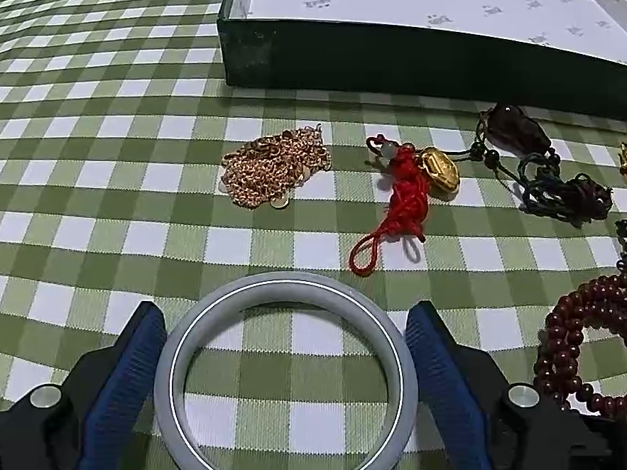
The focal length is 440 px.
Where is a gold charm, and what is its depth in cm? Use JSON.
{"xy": [434, 162], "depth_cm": 15.9}
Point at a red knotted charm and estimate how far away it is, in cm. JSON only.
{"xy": [407, 211], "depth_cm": 14.2}
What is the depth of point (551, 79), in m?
0.181
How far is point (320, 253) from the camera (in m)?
0.141
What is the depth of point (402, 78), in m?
0.189
